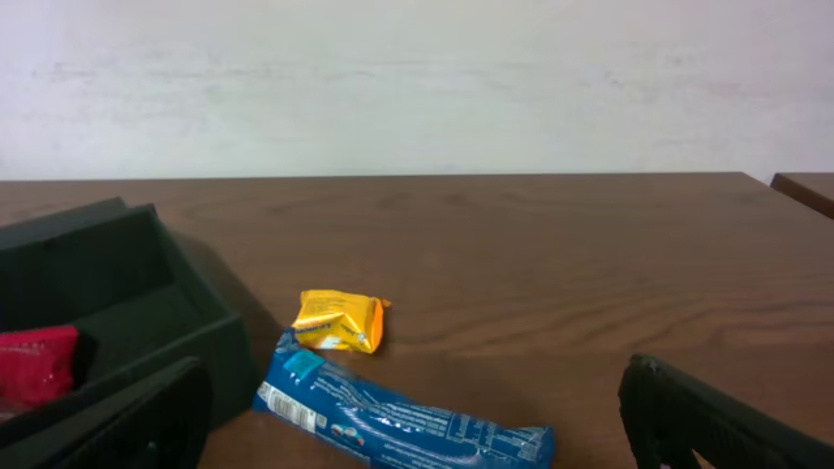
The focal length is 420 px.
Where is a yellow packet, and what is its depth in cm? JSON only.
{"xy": [336, 325], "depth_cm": 30.8}
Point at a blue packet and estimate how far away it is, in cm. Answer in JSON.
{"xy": [398, 434], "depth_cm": 22.2}
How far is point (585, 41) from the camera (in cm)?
53.8
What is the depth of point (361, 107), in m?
0.57
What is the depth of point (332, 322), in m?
0.31
